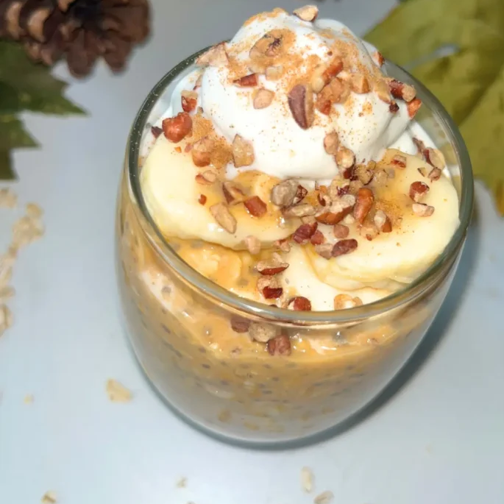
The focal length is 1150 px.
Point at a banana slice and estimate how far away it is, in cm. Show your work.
Location: (187, 193)
Edge pixels: (141, 174), (288, 234)
Apparent size = √((288 - 141)² + (234 - 174)²) = 159 px
Actual size ≈ 3.6 cm
Depth = focal length × actual size / apparent size = 1150 × 3.6 / 159 = 26.0 cm
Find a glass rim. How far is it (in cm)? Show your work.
Location: (268, 307)
Edge pixels: (135, 199), (460, 244)
Apparent size = √((460 - 135)² + (244 - 199)²) = 328 px
Actual size ≈ 7.3 cm
Depth = focal length × actual size / apparent size = 1150 × 7.3 / 328 = 25.6 cm
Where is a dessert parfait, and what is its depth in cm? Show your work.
Location: (286, 226)
Edge pixels: (244, 440), (328, 20)
Apparent size = √((328 - 244)² + (440 - 20)²) = 428 px
Actual size ≈ 9.7 cm
Depth = focal length × actual size / apparent size = 1150 × 9.7 / 428 = 26.1 cm
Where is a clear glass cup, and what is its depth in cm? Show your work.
Location: (243, 364)
Edge pixels: (129, 328), (442, 298)
Apparent size = √((442 - 129)² + (328 - 298)²) = 314 px
Actual size ≈ 7.3 cm
Depth = focal length × actual size / apparent size = 1150 × 7.3 / 314 = 26.7 cm
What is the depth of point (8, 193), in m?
0.362
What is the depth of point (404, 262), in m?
0.258
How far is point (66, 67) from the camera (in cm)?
39.6
